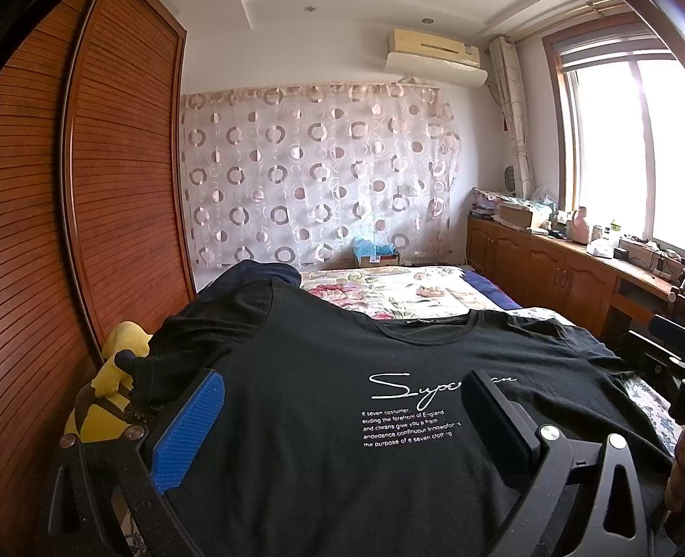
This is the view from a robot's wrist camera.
relative depth the spot at (511, 266) wrt the spot at (149, 451): 164.9 cm.
the spot at (160, 174) observed depth: 90.8 cm.
camera distance difference the spot at (471, 264) vs the spot at (126, 117): 160.1 cm.
distance camera to the spot at (183, 505): 13.5 cm.
camera range to the spot at (330, 398): 26.9 cm.
